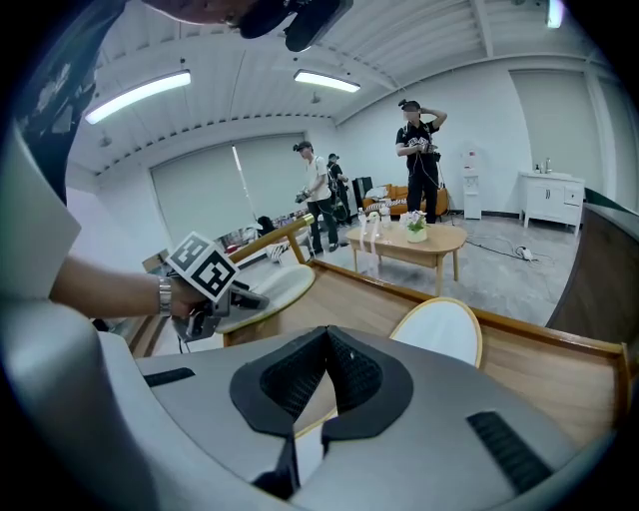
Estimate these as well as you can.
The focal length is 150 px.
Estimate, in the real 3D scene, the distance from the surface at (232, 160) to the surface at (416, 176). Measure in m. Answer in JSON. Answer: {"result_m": 3.350}
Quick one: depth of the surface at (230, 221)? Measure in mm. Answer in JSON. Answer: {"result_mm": 2809}
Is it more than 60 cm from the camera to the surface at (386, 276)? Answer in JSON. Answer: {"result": true}
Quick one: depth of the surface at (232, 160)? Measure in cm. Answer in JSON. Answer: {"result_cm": 253.3}
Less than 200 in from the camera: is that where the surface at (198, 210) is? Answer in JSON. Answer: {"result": true}
